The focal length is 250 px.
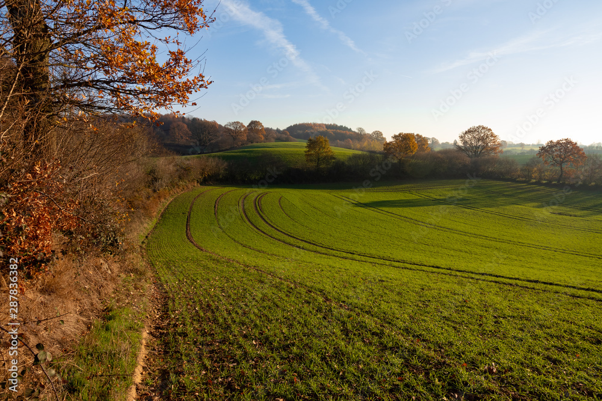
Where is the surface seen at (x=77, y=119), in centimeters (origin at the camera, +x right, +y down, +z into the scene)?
(-606, -221, 686)

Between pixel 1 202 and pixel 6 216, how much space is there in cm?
37

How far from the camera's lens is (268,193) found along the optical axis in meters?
53.8

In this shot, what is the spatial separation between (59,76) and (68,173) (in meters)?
2.80

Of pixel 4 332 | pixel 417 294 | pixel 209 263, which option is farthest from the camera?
pixel 209 263

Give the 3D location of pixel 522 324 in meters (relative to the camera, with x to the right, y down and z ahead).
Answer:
(8.66, 4.87, 9.87)

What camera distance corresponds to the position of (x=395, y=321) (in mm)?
9641

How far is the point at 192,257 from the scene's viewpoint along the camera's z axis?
2152 centimetres

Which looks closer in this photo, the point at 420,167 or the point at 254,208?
the point at 254,208

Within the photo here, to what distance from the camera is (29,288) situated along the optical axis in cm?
626

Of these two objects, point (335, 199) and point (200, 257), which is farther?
point (335, 199)

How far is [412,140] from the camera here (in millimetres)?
71688

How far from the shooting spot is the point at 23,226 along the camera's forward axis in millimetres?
5859

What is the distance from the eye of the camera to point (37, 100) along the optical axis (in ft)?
21.7

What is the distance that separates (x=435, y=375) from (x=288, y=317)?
5152 millimetres

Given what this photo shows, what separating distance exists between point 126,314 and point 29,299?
9.97 ft

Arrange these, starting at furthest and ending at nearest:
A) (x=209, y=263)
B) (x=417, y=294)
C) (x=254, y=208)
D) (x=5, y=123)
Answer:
(x=254, y=208) > (x=209, y=263) > (x=417, y=294) > (x=5, y=123)

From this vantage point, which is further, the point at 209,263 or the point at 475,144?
the point at 475,144

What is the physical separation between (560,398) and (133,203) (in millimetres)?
40462

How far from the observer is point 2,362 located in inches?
171

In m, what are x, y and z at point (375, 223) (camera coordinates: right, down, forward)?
(11.11, 3.42, 37.75)

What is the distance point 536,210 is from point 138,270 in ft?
199

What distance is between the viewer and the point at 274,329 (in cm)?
902
